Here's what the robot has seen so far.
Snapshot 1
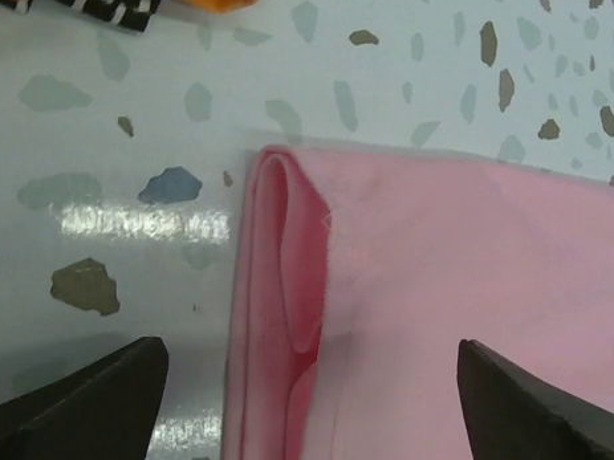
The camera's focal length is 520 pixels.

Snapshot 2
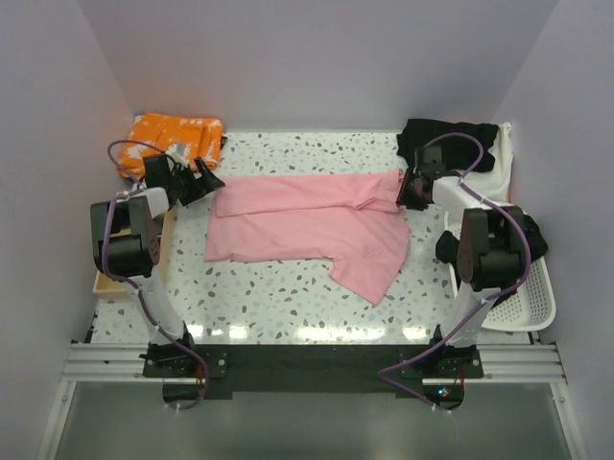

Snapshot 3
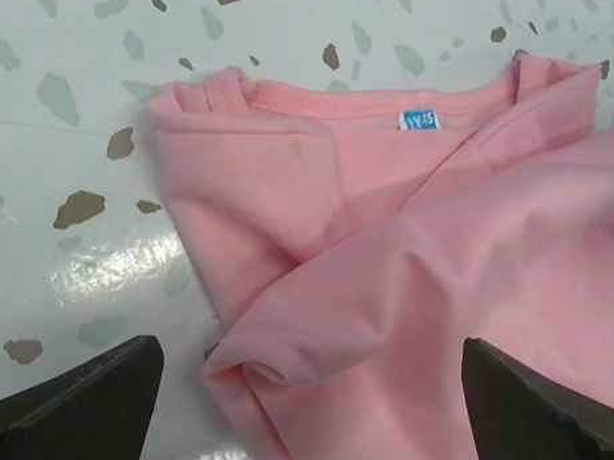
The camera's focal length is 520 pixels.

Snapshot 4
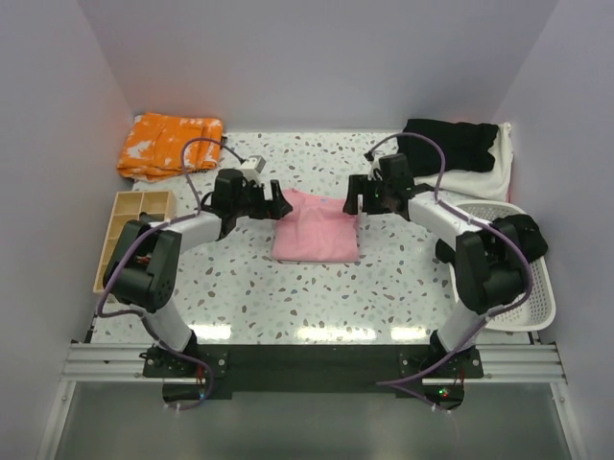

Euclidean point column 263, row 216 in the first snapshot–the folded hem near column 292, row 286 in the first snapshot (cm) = 3
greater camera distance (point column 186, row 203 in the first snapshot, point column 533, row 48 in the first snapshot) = point column 533, row 48 in the first snapshot
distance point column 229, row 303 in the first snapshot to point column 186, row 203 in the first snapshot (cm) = 4
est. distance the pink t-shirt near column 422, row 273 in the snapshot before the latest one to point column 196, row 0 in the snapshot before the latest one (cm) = 15
